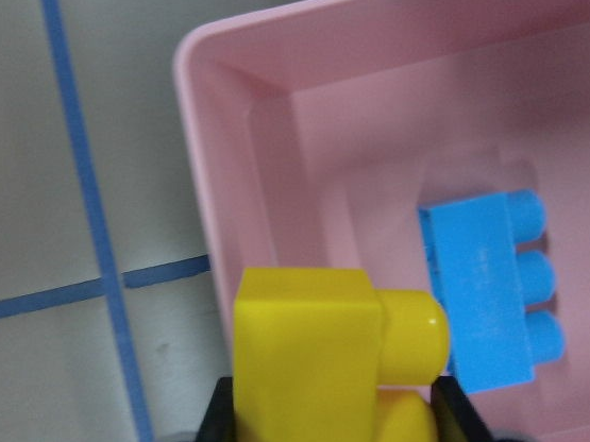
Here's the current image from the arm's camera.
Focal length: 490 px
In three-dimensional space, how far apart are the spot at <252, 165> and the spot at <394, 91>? 9.2 centimeters
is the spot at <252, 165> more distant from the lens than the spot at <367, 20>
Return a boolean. True
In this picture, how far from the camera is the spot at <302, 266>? 29.1 centimeters
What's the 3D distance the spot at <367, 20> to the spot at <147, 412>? 25.8 centimeters
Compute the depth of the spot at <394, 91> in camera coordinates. 28.3 centimeters
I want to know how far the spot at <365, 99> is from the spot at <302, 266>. 10.4 centimeters
